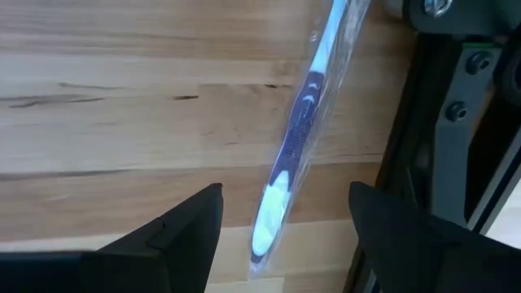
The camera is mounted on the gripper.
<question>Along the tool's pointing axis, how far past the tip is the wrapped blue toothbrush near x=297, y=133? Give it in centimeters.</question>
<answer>3.4</answer>
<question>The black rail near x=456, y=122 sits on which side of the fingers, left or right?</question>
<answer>right</answer>
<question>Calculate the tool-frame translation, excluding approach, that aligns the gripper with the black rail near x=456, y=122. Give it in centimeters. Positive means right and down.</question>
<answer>(7.1, -2.6)</answer>
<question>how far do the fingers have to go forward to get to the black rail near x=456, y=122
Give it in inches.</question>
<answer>0.5</answer>
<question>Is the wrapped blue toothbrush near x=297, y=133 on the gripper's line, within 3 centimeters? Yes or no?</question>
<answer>yes</answer>
